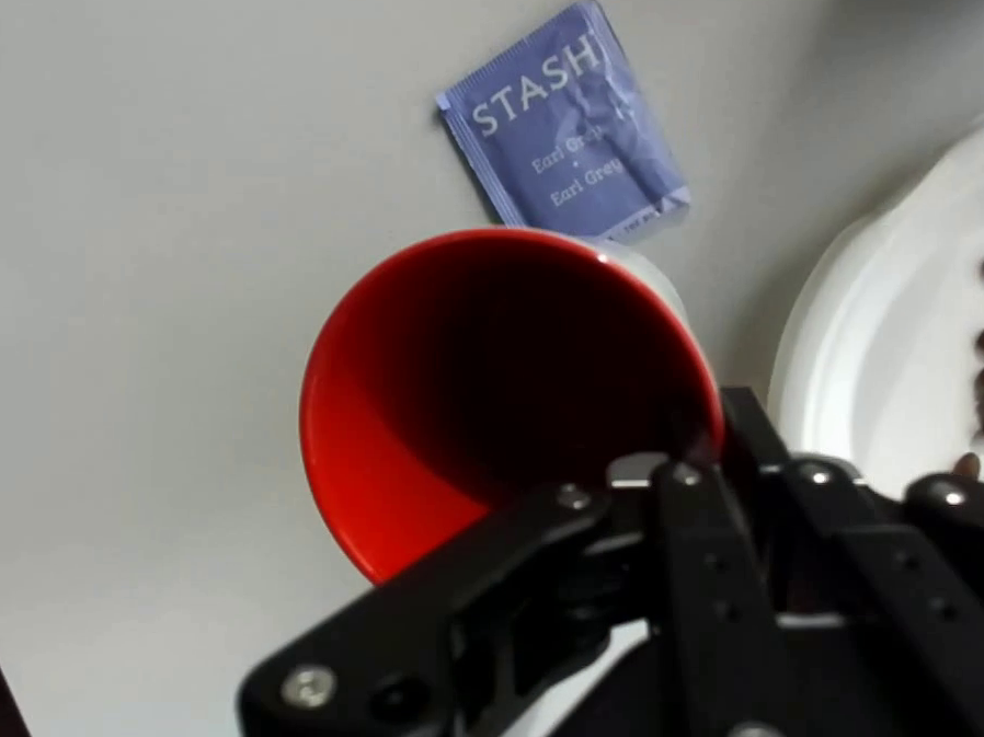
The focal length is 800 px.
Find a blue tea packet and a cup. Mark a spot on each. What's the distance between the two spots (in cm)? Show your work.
Blue tea packet: pixel (551, 125), depth: about 27.2 cm
Cup: pixel (507, 368), depth: about 23.6 cm
Gap in the image plane: about 8.2 cm
Depth gap = 27.2 - 23.6 = 3.6 cm
Total distance = sqrt(gap in the image plane^2 + depth gap^2) = sqrt(8.2^2 + 3.6^2) = 9.0 cm
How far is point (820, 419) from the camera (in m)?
0.261
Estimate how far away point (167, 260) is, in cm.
31.0
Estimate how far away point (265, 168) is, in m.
0.297
